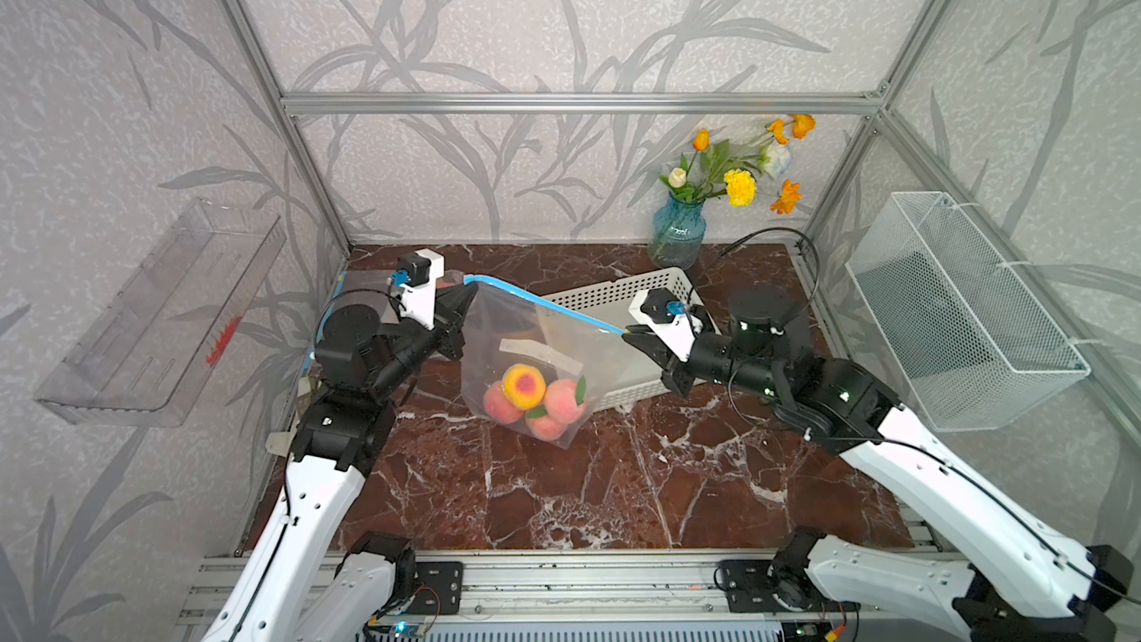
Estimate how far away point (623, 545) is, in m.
0.795
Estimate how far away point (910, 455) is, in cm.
42.6
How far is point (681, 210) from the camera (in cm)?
110.8
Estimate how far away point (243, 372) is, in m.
0.887
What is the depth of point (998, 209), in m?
0.745
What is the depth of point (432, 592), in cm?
74.3
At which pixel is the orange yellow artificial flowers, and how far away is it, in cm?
(731, 172), 95.0 cm
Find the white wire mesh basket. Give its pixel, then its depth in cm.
(991, 361), 61.0 cm
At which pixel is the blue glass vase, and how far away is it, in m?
(679, 228), 1.109 m
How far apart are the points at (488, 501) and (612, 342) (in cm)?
40.0
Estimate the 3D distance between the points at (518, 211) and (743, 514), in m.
0.801
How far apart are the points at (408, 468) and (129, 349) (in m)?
0.454
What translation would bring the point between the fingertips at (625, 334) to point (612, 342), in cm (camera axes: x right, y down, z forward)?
-1.7, 1.1, 0.4
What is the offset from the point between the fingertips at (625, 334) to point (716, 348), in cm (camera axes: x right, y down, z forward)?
8.7, 0.5, -10.2
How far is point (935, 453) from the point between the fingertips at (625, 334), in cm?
33.8
